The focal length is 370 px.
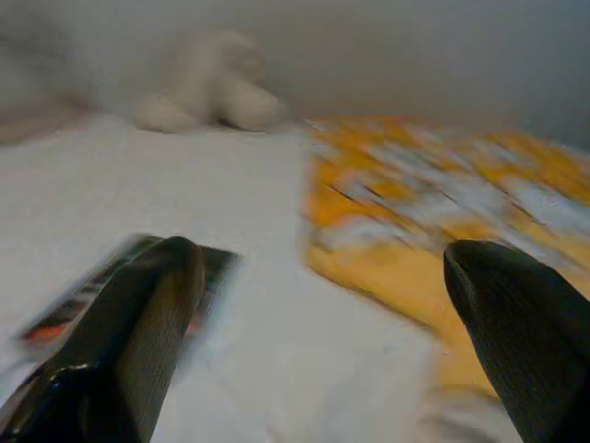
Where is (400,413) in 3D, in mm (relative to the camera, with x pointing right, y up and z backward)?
(89, -160, -313)

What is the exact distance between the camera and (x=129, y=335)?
0.062 metres

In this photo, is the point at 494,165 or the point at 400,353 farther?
the point at 494,165

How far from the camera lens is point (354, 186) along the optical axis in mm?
748

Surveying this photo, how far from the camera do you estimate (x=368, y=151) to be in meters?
0.978

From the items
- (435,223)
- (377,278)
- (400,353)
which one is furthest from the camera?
(435,223)

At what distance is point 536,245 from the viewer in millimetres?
460

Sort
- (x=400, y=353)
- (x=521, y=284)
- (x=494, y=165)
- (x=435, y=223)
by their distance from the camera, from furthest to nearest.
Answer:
(x=494, y=165) → (x=435, y=223) → (x=400, y=353) → (x=521, y=284)

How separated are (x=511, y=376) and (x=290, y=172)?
776 millimetres

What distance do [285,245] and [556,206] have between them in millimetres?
496

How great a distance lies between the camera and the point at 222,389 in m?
0.328

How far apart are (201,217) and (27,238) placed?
0.809 ft

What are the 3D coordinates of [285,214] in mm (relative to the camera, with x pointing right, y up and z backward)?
(-13, 10, -648)

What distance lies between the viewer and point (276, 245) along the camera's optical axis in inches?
21.53

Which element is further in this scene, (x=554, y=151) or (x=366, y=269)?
(x=554, y=151)

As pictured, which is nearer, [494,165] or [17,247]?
[17,247]

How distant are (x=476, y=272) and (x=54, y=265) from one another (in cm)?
53.0

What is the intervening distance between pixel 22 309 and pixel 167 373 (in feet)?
1.388

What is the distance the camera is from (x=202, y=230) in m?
0.584

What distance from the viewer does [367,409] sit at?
1.041 ft

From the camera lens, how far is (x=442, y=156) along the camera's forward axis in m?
0.955

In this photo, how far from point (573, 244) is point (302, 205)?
41.6 centimetres

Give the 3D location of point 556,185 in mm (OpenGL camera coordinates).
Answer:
(550, 74, -784)
